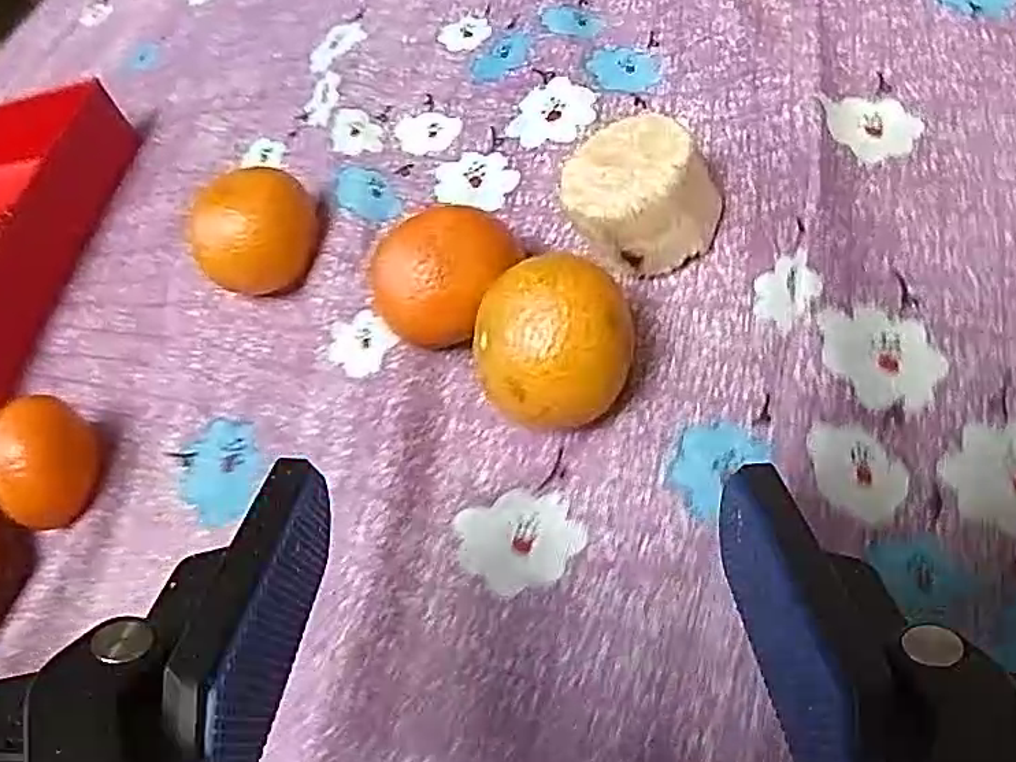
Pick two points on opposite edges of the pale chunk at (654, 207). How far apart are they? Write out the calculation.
Physical size: about 3.6 cm
Opposite edges: (593, 133), (696, 258)
Size in the image = sqrt((696 - 593)^2 + (258 - 133)^2) = 162 px
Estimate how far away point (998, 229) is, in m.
0.160
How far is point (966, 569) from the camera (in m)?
0.122
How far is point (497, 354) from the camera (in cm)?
15.3
